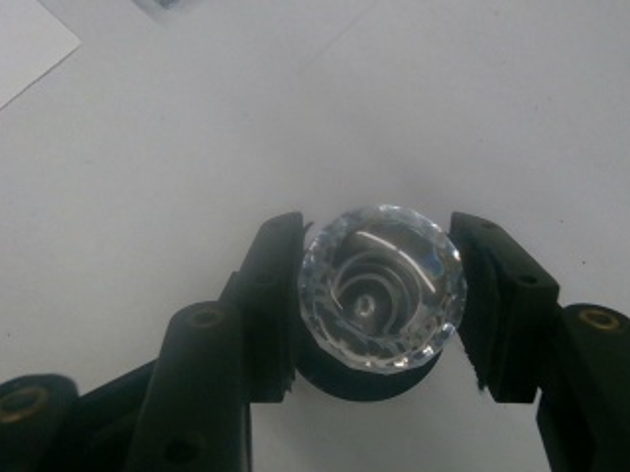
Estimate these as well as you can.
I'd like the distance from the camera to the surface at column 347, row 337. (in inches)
3 inches
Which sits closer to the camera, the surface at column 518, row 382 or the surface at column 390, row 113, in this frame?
The surface at column 518, row 382
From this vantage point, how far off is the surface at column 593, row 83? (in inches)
7 inches
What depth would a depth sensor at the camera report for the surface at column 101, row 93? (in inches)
7 inches
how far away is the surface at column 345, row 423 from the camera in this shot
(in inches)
6 inches
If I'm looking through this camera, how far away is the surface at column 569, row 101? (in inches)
7 inches
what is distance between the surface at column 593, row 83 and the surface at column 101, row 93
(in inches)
8 inches
